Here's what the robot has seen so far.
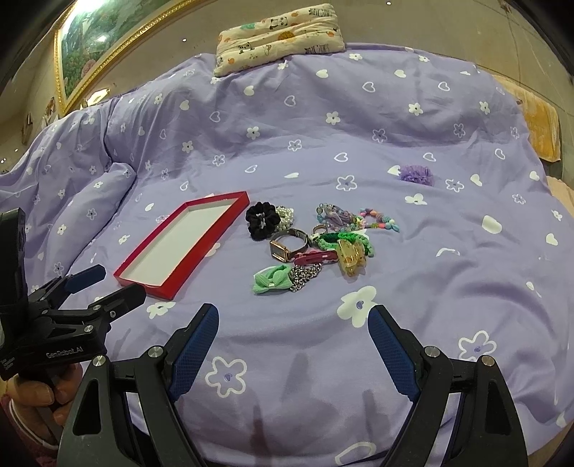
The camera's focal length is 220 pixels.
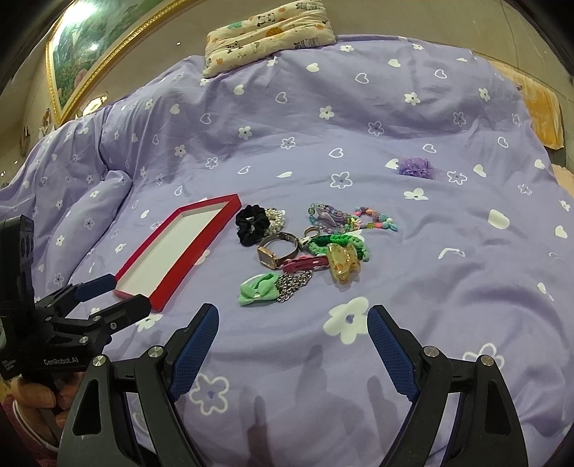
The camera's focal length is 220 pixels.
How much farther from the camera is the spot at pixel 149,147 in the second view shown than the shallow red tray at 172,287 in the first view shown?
35.4 centimetres
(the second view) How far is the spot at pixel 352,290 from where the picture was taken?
22.7 centimetres
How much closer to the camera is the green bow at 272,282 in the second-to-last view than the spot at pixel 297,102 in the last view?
28.1 centimetres
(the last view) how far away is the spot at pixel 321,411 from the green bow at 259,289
14.3 centimetres
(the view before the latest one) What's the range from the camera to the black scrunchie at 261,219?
38.0 centimetres
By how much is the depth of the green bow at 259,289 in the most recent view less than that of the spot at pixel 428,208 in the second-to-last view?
8.0 centimetres
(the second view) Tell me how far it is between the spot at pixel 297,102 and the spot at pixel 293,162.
21.2 centimetres
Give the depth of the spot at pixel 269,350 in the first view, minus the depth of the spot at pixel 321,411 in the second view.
5.3 centimetres
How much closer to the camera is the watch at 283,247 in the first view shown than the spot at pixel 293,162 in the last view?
21.2 centimetres
